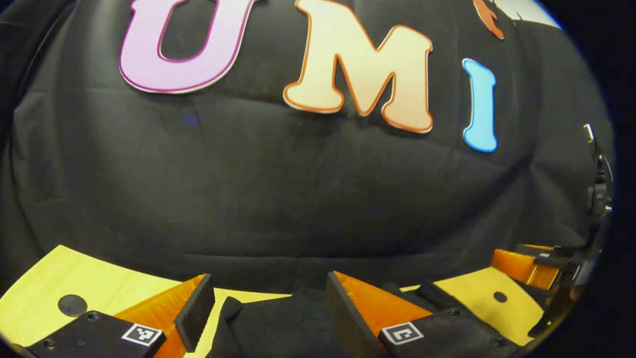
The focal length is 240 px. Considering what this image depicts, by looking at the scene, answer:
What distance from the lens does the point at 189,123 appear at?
13.23 inches

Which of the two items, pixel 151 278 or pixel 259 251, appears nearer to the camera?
pixel 151 278

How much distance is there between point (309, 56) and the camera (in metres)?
0.349

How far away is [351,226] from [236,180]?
0.266m

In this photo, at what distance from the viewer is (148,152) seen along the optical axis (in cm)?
33.2

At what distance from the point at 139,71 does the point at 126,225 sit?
38.1cm

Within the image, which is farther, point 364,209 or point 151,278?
point 364,209

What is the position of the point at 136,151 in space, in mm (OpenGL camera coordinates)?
(-334, 61, -325)

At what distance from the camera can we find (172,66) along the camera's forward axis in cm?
30.1

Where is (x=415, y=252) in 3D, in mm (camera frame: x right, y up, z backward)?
(266, -216, -539)

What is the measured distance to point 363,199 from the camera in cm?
46.0

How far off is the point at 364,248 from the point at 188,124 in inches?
19.00

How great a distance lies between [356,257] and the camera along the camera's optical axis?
1.732ft

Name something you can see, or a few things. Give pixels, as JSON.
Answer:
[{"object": "garment", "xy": [279, 357]}, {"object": "yellow tabletop", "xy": [48, 281]}]

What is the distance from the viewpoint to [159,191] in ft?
1.183

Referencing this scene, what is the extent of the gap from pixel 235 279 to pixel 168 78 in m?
0.521

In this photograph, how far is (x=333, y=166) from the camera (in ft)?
1.375
